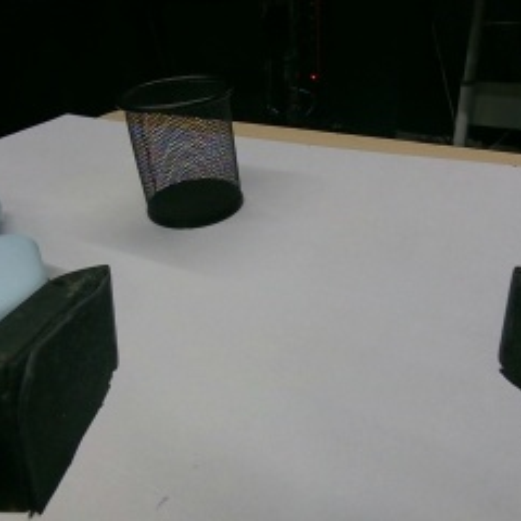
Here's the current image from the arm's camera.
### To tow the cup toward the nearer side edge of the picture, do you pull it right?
no

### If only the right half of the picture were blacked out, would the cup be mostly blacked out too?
no

